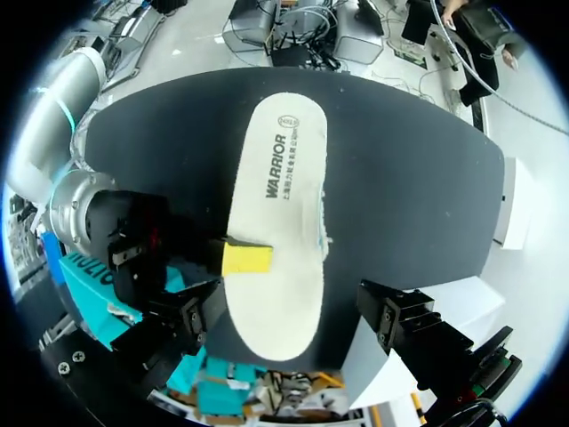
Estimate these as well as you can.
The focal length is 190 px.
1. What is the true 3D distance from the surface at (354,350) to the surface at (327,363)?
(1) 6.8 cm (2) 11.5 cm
2
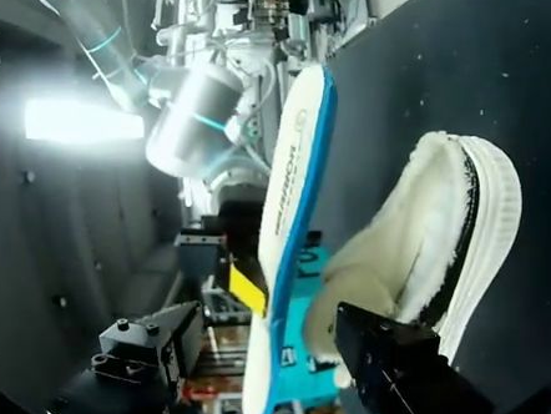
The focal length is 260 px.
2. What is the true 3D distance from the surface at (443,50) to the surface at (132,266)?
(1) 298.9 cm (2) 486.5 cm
2
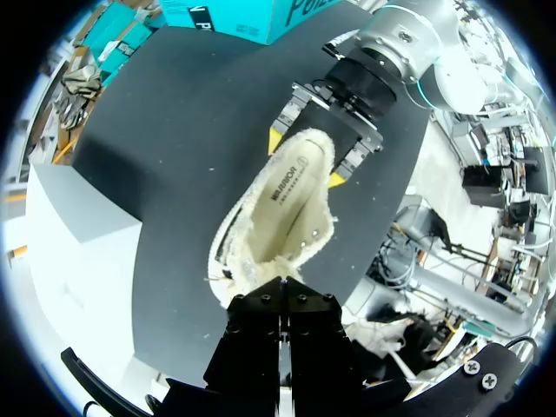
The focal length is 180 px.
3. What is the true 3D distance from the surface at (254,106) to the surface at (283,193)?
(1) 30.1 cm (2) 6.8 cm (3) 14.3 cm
3
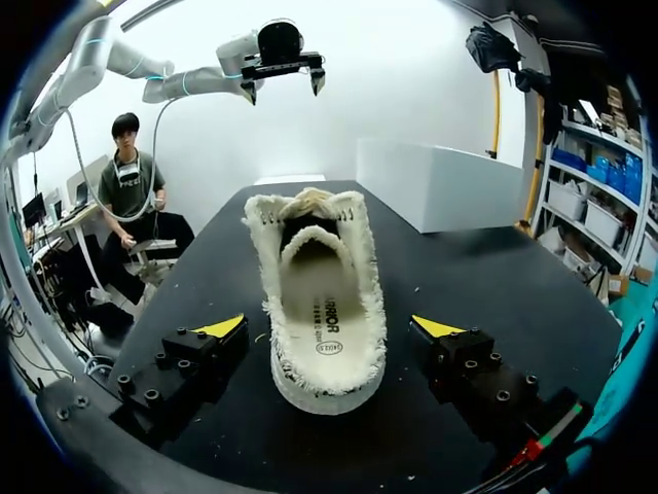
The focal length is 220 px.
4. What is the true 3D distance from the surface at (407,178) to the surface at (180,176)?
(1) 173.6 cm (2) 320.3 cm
1
